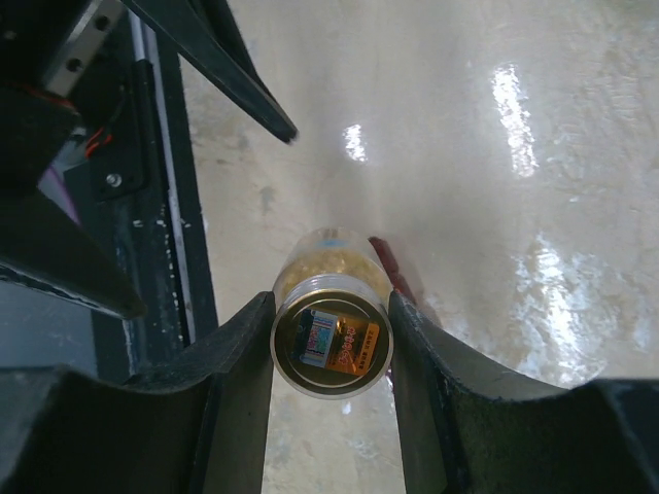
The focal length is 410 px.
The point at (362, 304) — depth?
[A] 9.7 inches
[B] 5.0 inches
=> B
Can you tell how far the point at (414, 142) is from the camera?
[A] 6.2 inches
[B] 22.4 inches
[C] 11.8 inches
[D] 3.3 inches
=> C
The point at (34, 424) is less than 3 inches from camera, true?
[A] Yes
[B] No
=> A
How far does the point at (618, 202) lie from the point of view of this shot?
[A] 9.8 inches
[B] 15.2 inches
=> A
